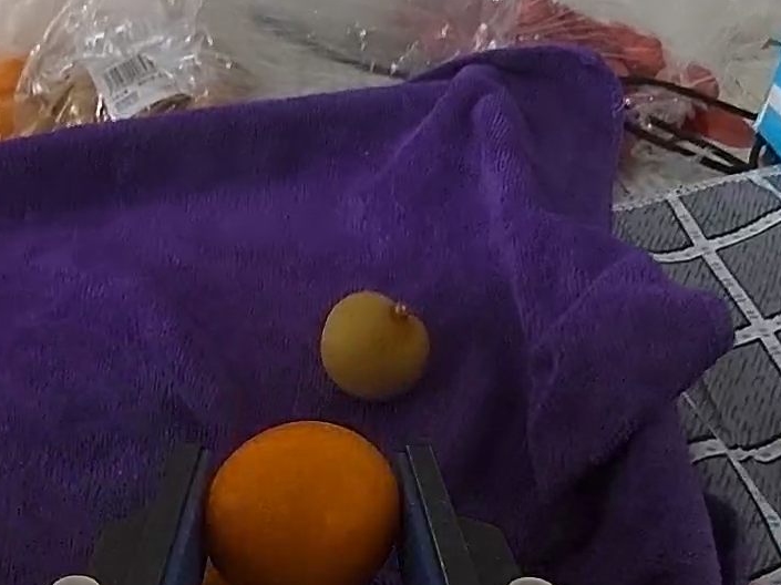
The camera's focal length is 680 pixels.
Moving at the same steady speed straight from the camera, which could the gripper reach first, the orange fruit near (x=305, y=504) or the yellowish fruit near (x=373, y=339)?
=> The orange fruit.
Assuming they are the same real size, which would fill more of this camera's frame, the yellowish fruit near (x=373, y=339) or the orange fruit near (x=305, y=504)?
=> The orange fruit.
